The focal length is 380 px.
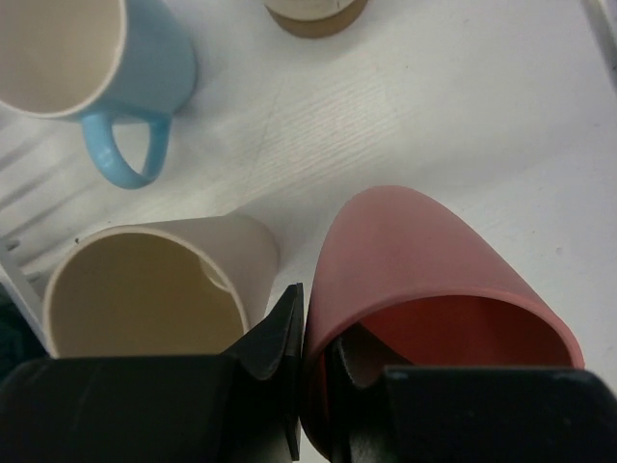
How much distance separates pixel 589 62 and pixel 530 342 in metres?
0.20

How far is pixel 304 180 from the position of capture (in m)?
0.26

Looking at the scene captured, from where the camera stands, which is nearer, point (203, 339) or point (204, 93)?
point (203, 339)

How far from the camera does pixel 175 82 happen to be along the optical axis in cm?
21.1

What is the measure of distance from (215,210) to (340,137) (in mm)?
100

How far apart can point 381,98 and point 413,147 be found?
3.7 centimetres

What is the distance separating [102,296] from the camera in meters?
0.18

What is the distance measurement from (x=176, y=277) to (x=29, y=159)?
0.15 meters

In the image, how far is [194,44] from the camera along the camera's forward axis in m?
0.24

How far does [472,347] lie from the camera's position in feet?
0.49

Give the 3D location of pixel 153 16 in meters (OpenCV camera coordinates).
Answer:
(-0.076, -0.103, 0.174)

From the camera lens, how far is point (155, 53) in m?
0.18

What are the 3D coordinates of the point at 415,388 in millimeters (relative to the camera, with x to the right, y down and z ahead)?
(8, 13, 32)

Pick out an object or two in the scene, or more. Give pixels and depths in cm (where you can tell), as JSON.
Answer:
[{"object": "pink cup", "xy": [424, 260]}, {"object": "beige cup", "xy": [154, 289], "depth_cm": 22.2}]

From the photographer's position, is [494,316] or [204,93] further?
[204,93]

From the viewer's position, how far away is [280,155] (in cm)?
25.4

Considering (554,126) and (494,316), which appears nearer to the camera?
(494,316)

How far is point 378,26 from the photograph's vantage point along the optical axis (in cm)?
23.3
